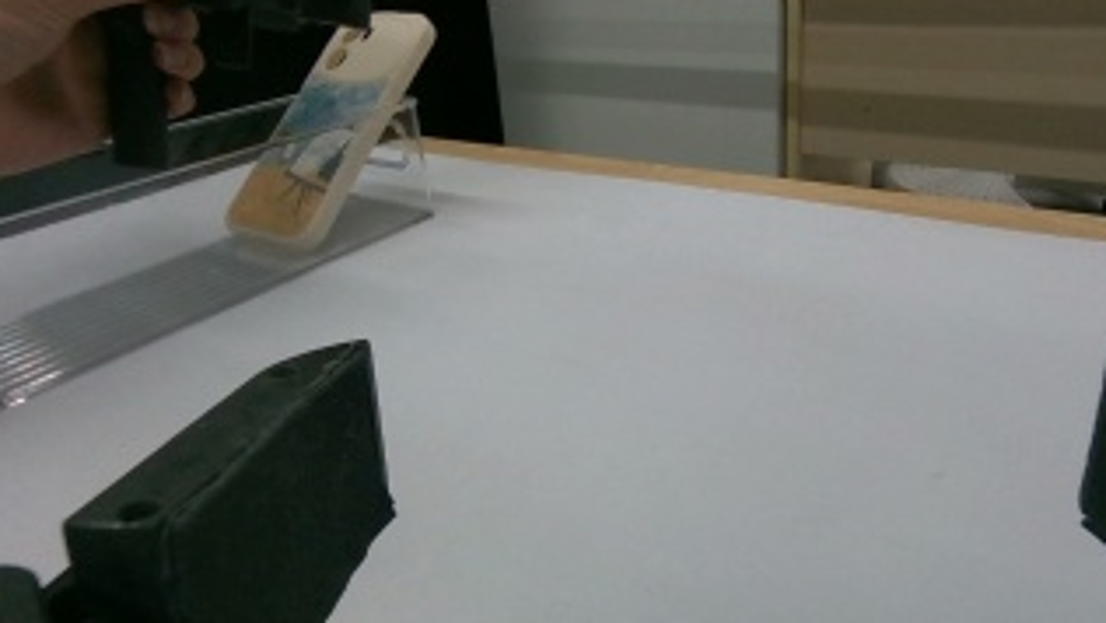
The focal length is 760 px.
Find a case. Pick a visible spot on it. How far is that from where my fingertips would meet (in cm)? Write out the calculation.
Where the fingertips would meet: at (723, 365), depth ≈ 11.2 cm
Case: at (327, 120), depth ≈ 45.4 cm
Ahead = object depth − fingertip depth = 45.4 − 11.2 = 34.2 cm
Right of the fingertips ≈ -21.0 cm
Down from the fingertips ≈ -12.7 cm
Distance = √(ahead² + right² + down²) = √(34.2² + (-21.0)² + (-12.7)²) = 42.1 cm
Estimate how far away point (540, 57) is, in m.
1.763
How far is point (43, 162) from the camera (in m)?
0.346
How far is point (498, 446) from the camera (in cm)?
27.2
